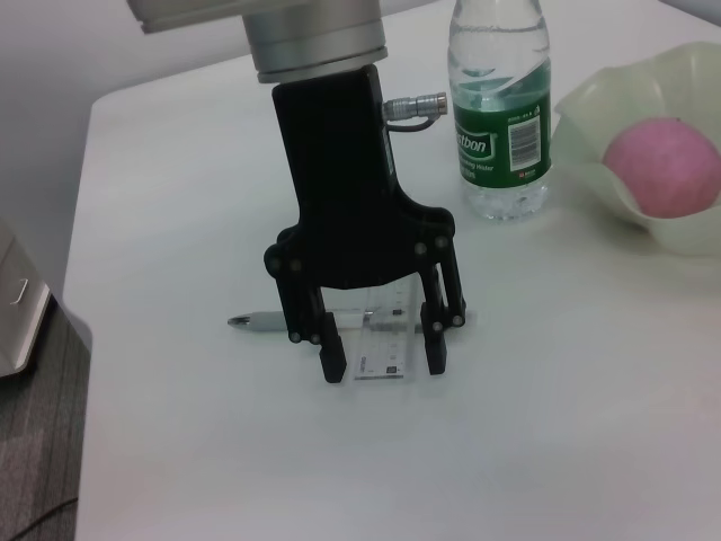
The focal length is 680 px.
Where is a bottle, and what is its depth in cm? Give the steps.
Position in the image: (499, 47)
Edges: (454, 109), (550, 109)
Size in pixels = 550 - 454 = 96 px
Actual size ≈ 5.7 cm
Depth = focal length × actual size / size in pixels = 680 × 5.7 / 96 = 40.4 cm
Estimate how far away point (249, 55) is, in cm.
79.7
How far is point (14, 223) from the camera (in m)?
0.846
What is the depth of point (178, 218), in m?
0.535
